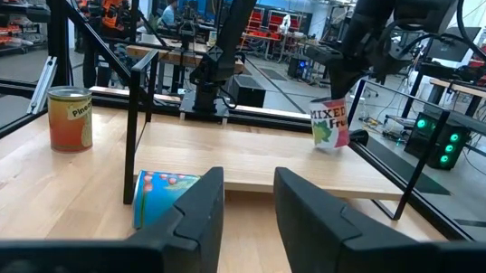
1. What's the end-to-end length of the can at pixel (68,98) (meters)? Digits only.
0.108
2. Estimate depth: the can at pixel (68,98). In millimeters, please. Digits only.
457
